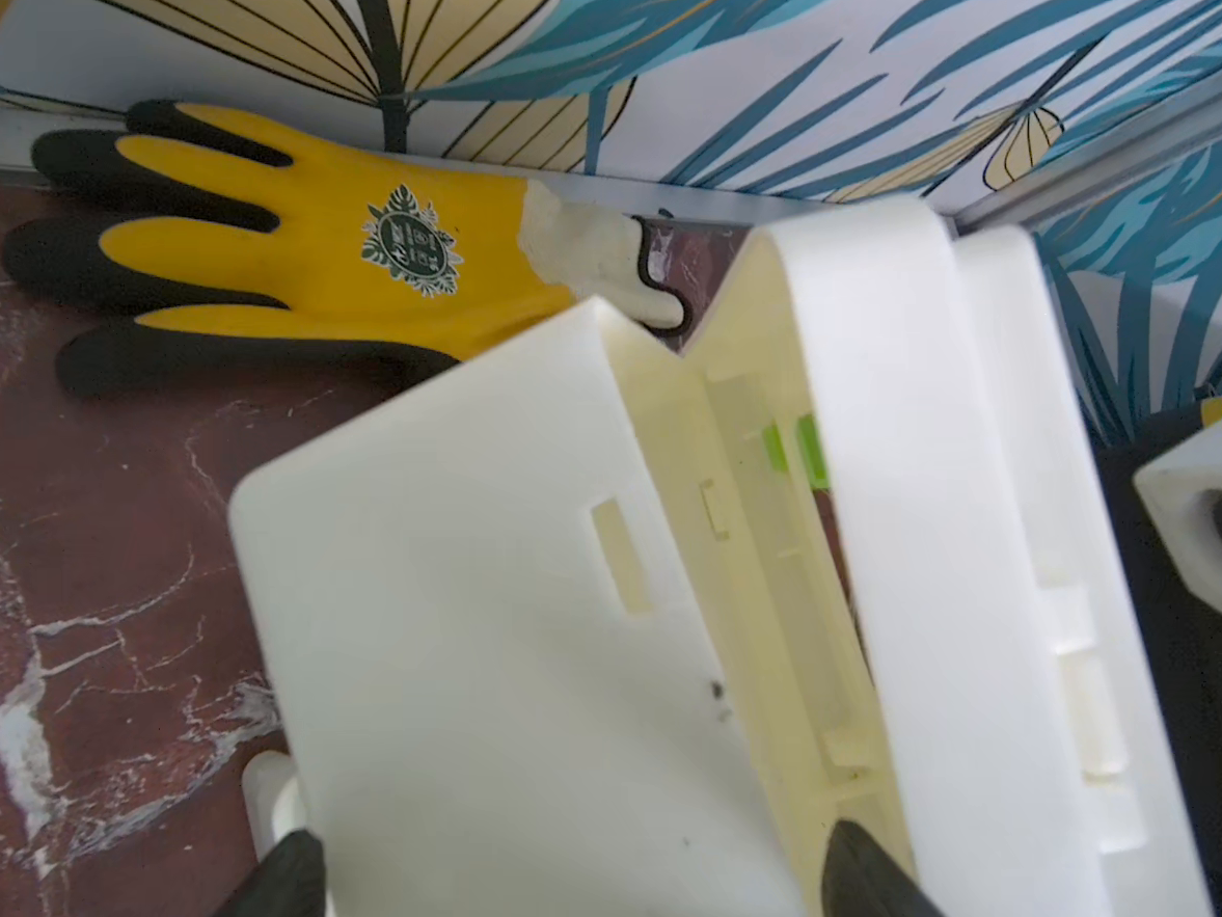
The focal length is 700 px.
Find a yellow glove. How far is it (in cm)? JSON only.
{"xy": [289, 247], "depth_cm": 24.1}
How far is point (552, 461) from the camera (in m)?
0.087
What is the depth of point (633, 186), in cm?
40.0
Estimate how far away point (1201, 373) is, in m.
0.518
